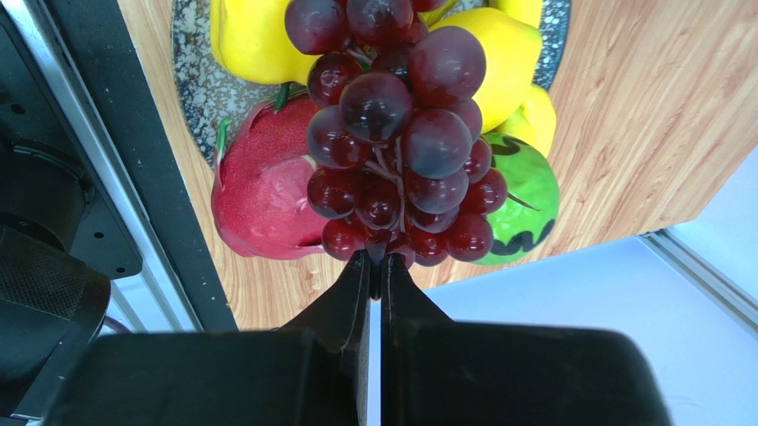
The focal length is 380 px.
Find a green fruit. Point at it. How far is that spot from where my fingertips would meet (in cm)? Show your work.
Where the fingertips would meet: at (372, 255), depth ≈ 14.9 cm
Green fruit: at (530, 199), depth ≈ 19.8 cm
Forward = object depth - fingertip depth = 19.8 - 14.9 = 4.9 cm
Right of the fingertips ≈ 8.2 cm
Down from the fingertips ≈ -2.4 cm
Distance = sqrt(forward^2 + right^2 + down^2) = sqrt(4.9^2 + 8.2^2 + (-2.4)^2) = 9.8 cm
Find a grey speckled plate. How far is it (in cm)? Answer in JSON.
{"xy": [201, 89], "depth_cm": 22.7}
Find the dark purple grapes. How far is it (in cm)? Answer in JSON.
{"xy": [397, 134], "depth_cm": 10.8}
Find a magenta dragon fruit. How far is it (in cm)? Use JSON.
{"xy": [263, 196], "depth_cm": 20.2}
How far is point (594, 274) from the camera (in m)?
0.608
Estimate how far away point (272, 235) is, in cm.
21.5
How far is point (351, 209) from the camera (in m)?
0.137
